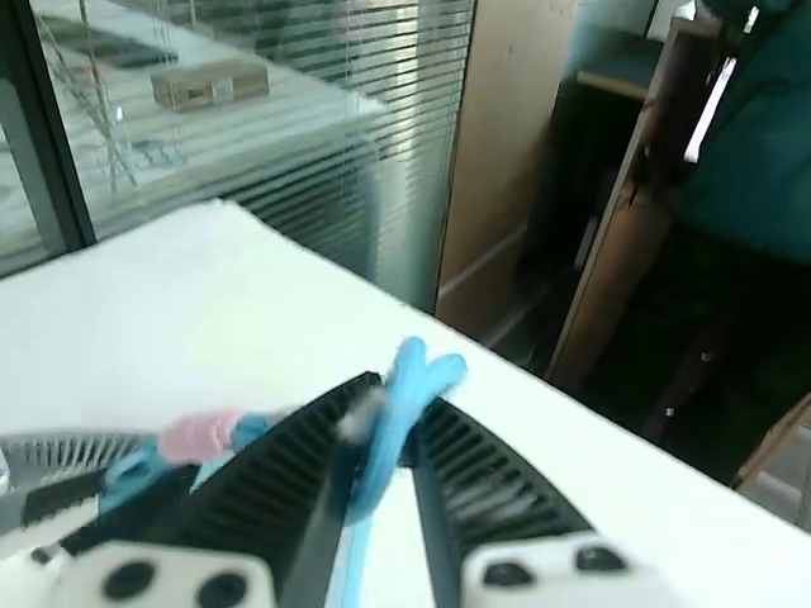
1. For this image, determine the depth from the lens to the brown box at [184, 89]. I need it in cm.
71.3 centimeters
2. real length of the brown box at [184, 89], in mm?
157 millimeters
